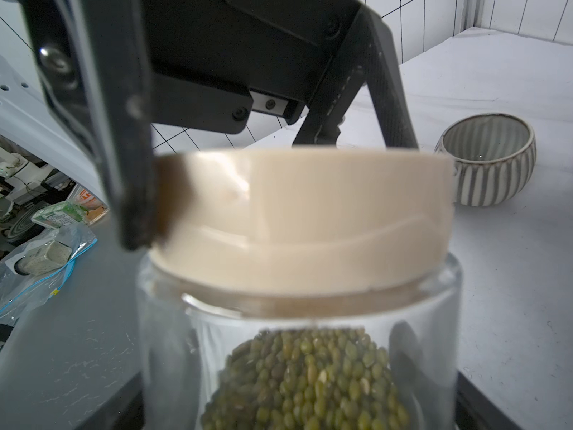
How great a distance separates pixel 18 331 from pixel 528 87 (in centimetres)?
107.5

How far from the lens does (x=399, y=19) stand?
22.13 inches

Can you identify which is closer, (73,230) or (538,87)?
(538,87)

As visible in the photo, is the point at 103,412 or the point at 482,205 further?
the point at 482,205

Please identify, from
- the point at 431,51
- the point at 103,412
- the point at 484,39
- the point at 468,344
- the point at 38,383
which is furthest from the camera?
the point at 431,51

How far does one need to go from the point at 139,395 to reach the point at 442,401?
3.59 inches

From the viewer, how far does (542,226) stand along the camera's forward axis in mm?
260

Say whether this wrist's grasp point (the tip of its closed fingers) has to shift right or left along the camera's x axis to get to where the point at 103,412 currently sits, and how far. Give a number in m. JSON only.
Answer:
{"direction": "left", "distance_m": 0.051}

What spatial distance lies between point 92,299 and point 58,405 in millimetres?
171

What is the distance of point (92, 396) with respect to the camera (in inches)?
14.28

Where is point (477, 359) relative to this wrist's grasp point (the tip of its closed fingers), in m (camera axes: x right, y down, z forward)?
(0.174, 0.076, 0.122)

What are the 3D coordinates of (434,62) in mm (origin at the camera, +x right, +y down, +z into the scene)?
(346, -331, 545)

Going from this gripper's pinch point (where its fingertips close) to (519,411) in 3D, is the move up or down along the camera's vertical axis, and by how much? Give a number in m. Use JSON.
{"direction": "down", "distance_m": 0.099}

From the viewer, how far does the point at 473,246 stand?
277mm

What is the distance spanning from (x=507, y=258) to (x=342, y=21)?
0.295m

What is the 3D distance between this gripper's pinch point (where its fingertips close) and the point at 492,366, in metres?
0.230

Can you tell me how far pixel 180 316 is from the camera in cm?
5.9

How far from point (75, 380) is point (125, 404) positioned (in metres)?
0.480

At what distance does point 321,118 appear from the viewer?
127 millimetres

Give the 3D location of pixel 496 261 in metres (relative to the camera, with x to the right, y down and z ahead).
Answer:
(0.235, 0.048, 0.258)

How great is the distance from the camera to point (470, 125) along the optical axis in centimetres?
30.0

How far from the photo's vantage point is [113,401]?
0.066 metres

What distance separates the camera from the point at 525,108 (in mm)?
367

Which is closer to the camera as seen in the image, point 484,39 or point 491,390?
point 491,390

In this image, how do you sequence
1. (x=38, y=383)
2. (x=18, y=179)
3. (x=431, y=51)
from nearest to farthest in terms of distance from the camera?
(x=38, y=383), (x=431, y=51), (x=18, y=179)

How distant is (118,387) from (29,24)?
439 mm

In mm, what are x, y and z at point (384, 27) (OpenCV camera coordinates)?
(45, -79, 107)
